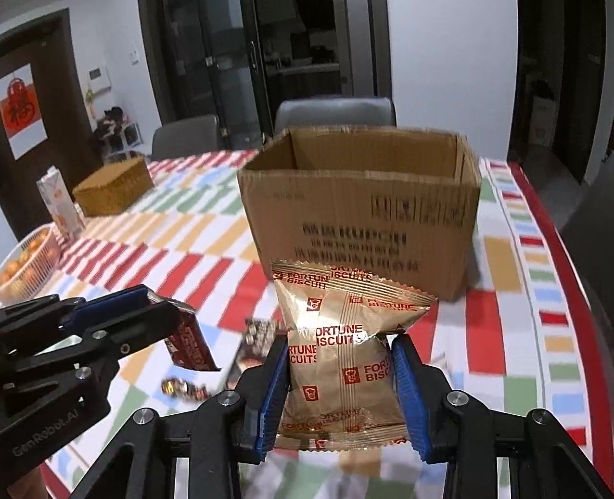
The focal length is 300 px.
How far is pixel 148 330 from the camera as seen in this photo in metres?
0.117

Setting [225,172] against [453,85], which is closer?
[225,172]

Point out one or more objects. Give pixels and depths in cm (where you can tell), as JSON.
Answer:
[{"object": "wicker box", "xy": [113, 186], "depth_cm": 62.4}, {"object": "carton", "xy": [58, 205]}]

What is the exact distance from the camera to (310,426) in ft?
0.348

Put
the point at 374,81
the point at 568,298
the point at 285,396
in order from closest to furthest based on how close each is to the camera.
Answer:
the point at 285,396 → the point at 568,298 → the point at 374,81

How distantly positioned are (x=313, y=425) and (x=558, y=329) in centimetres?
30.6

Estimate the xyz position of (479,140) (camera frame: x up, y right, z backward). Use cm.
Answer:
(54.0, 81.4, -119.0)

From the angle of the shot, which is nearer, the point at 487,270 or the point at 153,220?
the point at 487,270

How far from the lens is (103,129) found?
1.725m

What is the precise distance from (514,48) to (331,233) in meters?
1.343

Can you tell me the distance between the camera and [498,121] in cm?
108.8

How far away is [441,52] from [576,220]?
927mm

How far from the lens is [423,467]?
176 mm

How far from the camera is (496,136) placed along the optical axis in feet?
3.733

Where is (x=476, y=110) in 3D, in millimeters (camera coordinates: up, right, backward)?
(661, 762, -1109)

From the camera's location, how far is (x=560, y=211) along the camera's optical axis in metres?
1.531

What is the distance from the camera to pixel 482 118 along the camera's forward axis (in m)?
1.115

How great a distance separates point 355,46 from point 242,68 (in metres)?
0.664
